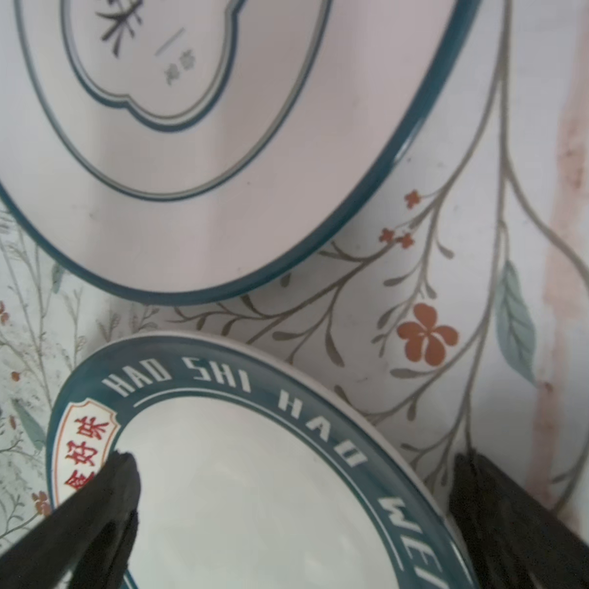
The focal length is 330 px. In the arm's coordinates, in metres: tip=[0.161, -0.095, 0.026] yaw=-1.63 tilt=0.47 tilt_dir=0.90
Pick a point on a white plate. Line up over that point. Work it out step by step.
White plate: pixel (281, 497)
Going straight down, the gripper lands at: (311, 449)
Error right in the image ≈ -0.014 m
Error up in the image ≈ -0.027 m
Image right, in the arm's axes = (cos(yaw), sin(yaw)) = (cos(-1.63), sin(-1.63)) = (-0.059, -0.998)
Image up, in the arm's axes = (-sin(yaw), cos(yaw)) = (0.998, -0.059)
Move = error right × image right + error up × image up = -0.014 × (-0.059, -0.998) + (-0.027) × (0.998, -0.059) = (-0.026, 0.016) m
Goal = tip + move = (0.161, -0.095) + (-0.026, 0.016) = (0.135, -0.079) m
Length of the move = √((-0.026)² + 0.016²) = 0.031 m
Lined up before moving (within 0.02 m)? 0.031 ≥ 0.02, so no
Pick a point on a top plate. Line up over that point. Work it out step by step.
Top plate: pixel (185, 136)
Going straight down, the gripper lands at: (311, 449)
Error right in the image ≈ -0.042 m
Error up in the image ≈ 0.091 m
Image right, in the arm's axes = (cos(yaw), sin(yaw)) = (cos(-1.63), sin(-1.63)) = (-0.059, -0.998)
Image up, in the arm's axes = (-sin(yaw), cos(yaw)) = (0.998, -0.059)
Move = error right × image right + error up × image up = -0.042 × (-0.059, -0.998) + 0.091 × (0.998, -0.059) = (0.093, 0.037) m
Goal = tip + move = (0.161, -0.095) + (0.093, 0.037) = (0.254, -0.058) m
Length of the move = √(0.093² + 0.037²) = 0.100 m
Lined up before moving (within 0.02 m)? 0.100 ≥ 0.02, so no
